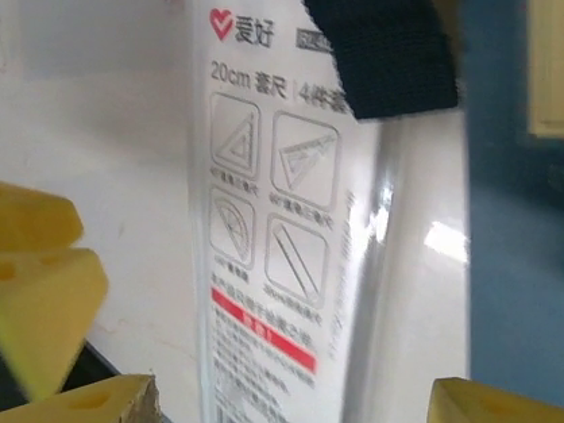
From where this photo was taken, how far away is the dark strap?
107 millimetres
how do i move the hand so it points straight at the dark strap, left/right and up/down
15 millimetres to the right / 62 millimetres up
